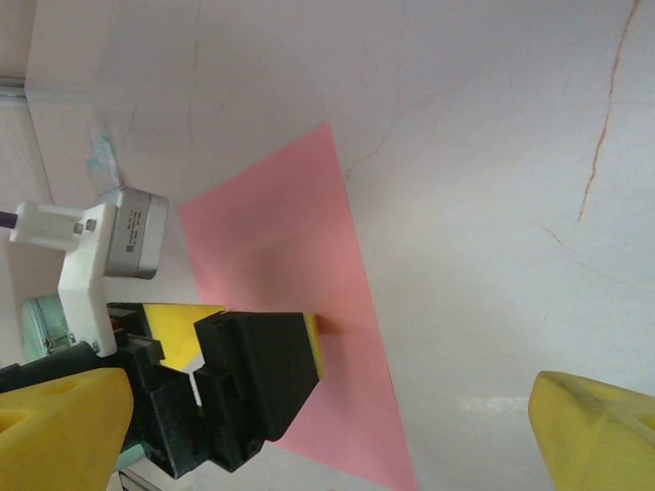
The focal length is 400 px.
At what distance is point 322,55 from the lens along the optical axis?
0.196 m

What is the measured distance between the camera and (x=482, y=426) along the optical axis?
16.8 cm

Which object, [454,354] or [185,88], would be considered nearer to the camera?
[454,354]

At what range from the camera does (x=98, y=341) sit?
0.569 feet

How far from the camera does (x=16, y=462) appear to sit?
63mm

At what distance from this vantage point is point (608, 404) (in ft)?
0.240

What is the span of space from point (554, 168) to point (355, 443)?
0.180 m

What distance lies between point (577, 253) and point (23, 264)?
0.849 meters

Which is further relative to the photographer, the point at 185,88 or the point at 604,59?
the point at 185,88

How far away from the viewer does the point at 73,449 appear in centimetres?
7.5

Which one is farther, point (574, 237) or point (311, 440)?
point (311, 440)

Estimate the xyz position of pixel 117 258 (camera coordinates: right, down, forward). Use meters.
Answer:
(-0.093, 0.006, 0.179)

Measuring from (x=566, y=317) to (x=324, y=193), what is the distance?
0.123 meters

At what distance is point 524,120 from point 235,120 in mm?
180

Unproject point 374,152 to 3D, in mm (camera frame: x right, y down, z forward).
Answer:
(22, -42, 184)

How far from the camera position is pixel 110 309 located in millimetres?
236

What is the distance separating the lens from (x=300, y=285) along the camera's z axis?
24.1cm

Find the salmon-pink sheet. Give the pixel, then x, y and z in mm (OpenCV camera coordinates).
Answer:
(297, 246), at (-16, 0, 236)
